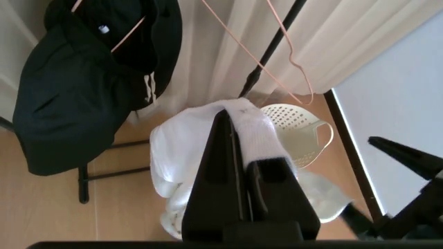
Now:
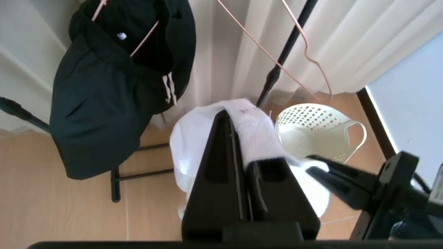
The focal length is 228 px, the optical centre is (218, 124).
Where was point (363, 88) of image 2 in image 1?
[330, 90]
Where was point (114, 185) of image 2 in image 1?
[82, 186]
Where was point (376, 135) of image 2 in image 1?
[340, 135]
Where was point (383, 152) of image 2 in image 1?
[346, 151]
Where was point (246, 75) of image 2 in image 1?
[223, 74]
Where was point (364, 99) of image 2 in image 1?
[330, 101]
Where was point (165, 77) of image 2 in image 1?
[146, 76]
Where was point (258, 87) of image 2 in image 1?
[237, 88]
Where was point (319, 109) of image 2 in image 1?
[291, 109]
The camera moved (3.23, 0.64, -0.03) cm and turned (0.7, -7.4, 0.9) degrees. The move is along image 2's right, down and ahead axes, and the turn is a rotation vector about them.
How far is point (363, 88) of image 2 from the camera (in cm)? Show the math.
Same point in image 1: (330, 90)
Lens distortion: small
Corrected for the turn = (330, 90) rotated by (-0.7, 7.4, -0.9) degrees = (368, 88)
Shift in x = 368 - 363 = 5 px, too small to triangulate
Depth: about 157.8 cm
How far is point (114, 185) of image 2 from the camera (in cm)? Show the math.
Same point in image 1: (82, 186)
Lens distortion: small
Corrected for the turn = (82, 186) rotated by (-0.7, 7.4, -0.9) degrees = (120, 187)
Shift in x = 120 - 114 = 6 px, too small to triangulate
Depth: about 131.5 cm
